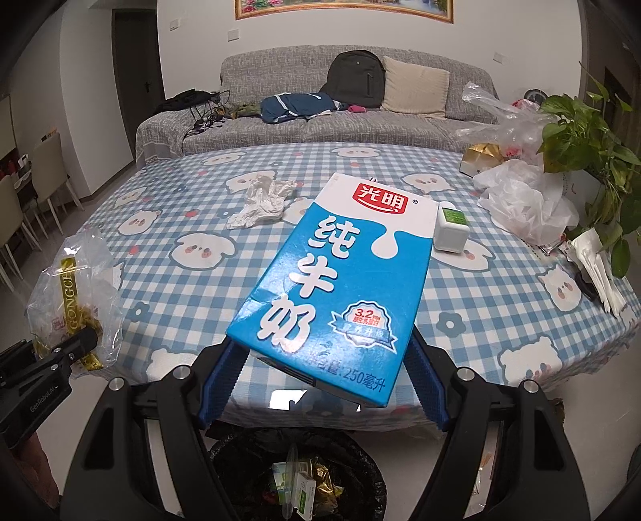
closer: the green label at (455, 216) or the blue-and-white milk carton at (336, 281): the blue-and-white milk carton
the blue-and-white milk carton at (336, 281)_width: 6.2 cm
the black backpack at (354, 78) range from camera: 116.2 cm
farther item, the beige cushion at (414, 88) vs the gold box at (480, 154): the beige cushion
